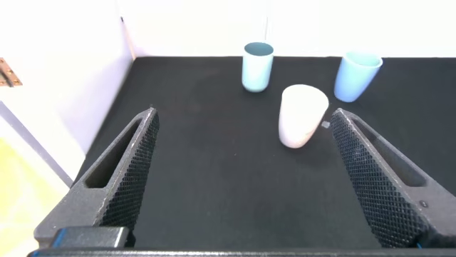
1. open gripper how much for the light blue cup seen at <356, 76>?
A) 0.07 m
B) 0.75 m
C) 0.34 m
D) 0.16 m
A
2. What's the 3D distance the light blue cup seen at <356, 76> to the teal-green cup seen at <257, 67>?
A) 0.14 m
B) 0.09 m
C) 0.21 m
C
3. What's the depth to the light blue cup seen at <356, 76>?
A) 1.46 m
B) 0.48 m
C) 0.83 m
B
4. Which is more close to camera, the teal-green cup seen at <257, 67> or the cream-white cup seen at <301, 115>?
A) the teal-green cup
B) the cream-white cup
B
